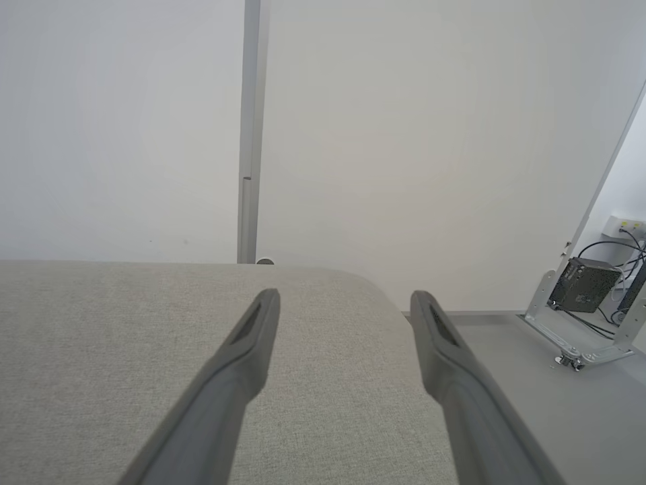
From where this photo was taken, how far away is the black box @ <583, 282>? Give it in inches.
Looks like 46.8 inches.
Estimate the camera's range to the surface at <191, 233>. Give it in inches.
I'd estimate 26.9 inches.
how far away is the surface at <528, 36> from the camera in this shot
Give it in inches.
Around 26.5 inches.
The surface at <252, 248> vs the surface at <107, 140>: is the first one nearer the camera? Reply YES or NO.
NO
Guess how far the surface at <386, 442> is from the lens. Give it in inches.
Maybe 10.8 inches.
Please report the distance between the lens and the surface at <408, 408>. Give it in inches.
I'd estimate 12.3 inches.
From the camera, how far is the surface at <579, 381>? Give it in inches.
36.7 inches, roughly.
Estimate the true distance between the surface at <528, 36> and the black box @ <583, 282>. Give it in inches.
Roughly 37.8 inches.
